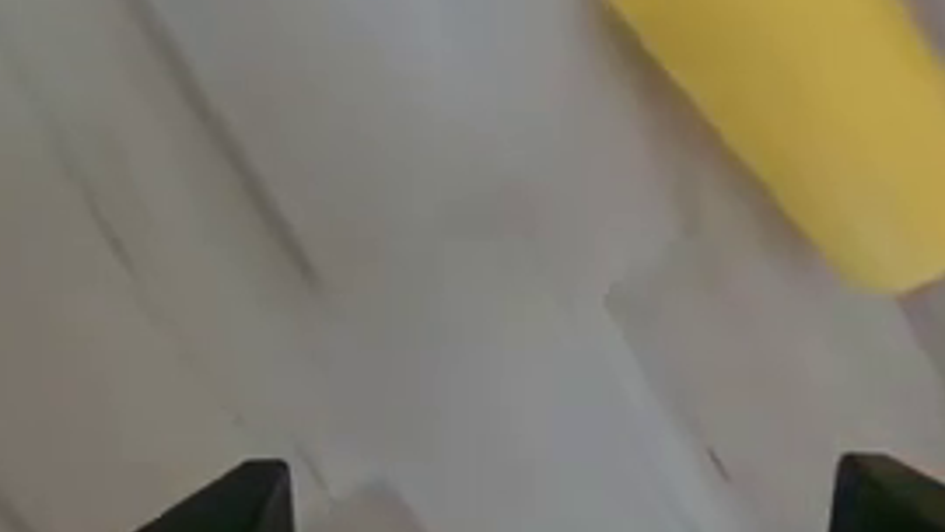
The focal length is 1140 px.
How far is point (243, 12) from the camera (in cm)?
16.1
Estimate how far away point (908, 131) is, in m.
0.157
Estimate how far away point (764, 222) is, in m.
0.183
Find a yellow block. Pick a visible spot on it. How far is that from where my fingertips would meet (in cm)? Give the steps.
Where the fingertips would meet: at (567, 509), depth ≈ 10.9 cm
Yellow block: at (810, 64), depth ≈ 15.4 cm
Forward = object depth - fingertip depth = 15.4 - 10.9 = 4.5 cm
Right of the fingertips ≈ 3.8 cm
Down from the fingertips ≈ -5.3 cm
Straight-line distance = √(forward² + right² + down²) = √(4.5² + 3.8² + (-5.3)²) = 7.9 cm
